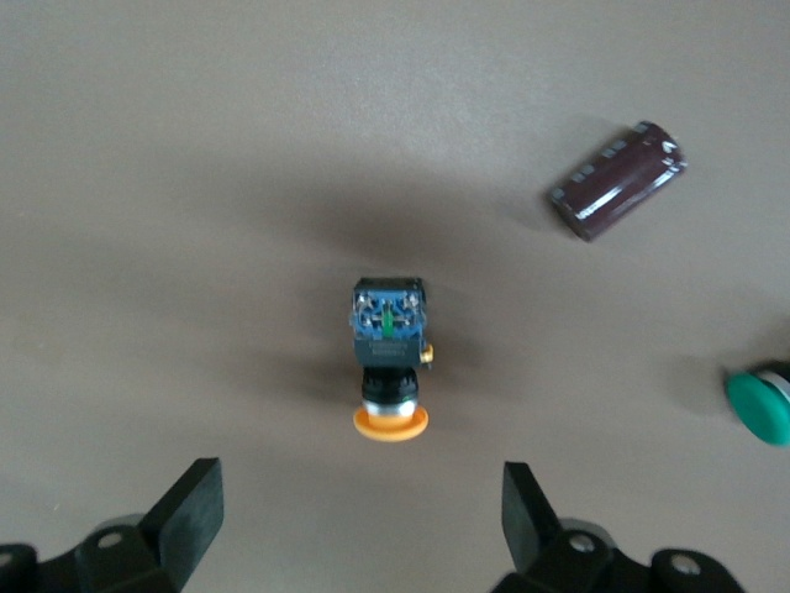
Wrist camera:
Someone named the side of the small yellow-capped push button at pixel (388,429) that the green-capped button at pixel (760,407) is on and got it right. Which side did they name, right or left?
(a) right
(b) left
(a) right
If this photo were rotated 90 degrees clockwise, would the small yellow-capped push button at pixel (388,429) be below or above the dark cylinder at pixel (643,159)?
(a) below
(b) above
(b) above
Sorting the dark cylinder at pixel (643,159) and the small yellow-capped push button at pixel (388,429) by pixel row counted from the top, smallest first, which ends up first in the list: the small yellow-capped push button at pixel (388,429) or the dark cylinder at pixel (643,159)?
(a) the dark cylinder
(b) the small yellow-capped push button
(a) the dark cylinder
